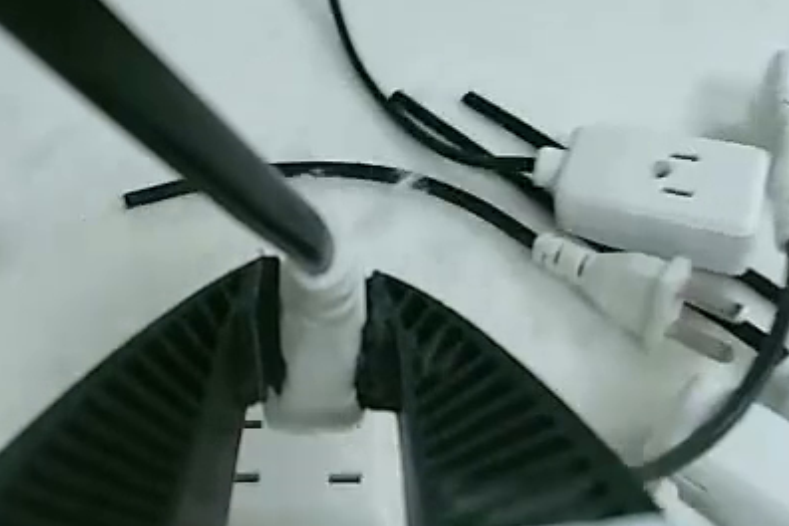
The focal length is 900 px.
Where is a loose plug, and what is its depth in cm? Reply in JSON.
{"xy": [624, 283], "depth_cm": 22.5}
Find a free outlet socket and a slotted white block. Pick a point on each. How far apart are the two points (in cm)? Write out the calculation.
Free outlet socket: at (660, 188), depth ≈ 23.1 cm
Slotted white block: at (303, 493), depth ≈ 21.4 cm
Difference in the image plane ≈ 11.5 cm
Depth difference = 23.1 - 21.4 = 1.7 cm
Total distance = sqrt(difference in the image plane^2 + depth difference^2) = sqrt(11.5^2 + 1.7^2) = 11.6 cm
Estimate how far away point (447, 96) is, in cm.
29.3
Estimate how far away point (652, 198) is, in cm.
23.0
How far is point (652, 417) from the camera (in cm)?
21.7
